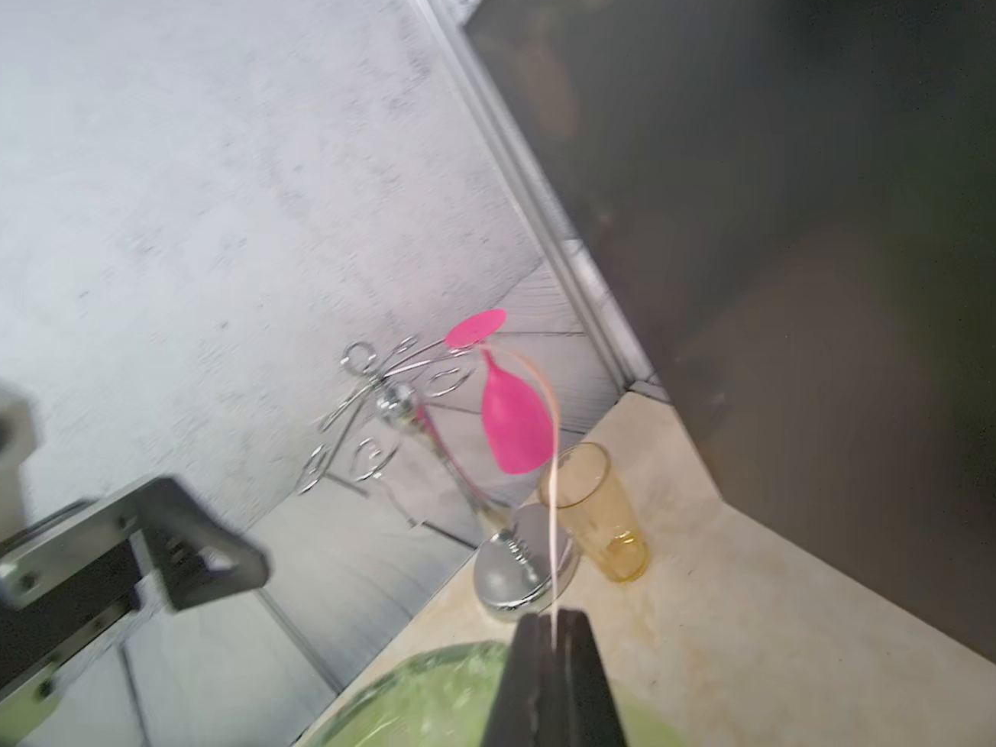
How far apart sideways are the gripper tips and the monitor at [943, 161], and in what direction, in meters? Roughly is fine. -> Approximately 0.08 m to the right.
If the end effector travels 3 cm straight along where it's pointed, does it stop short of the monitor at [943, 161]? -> Yes.
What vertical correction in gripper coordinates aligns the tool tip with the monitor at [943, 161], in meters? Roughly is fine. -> It's 0.07 m up.
